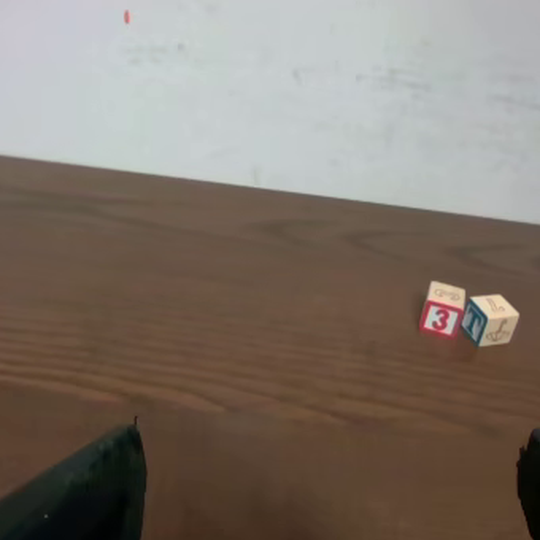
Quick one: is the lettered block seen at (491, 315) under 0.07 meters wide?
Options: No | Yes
Yes
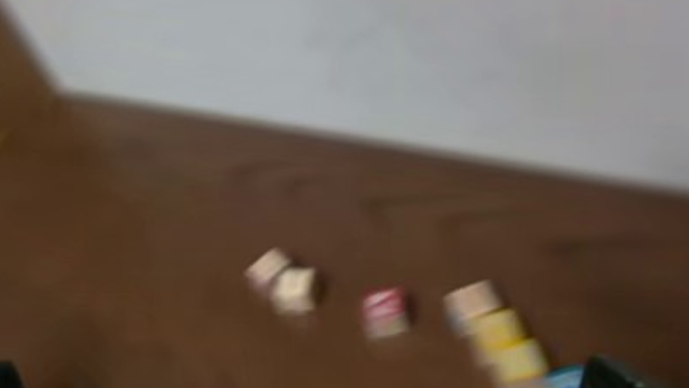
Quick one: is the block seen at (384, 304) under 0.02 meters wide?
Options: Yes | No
No
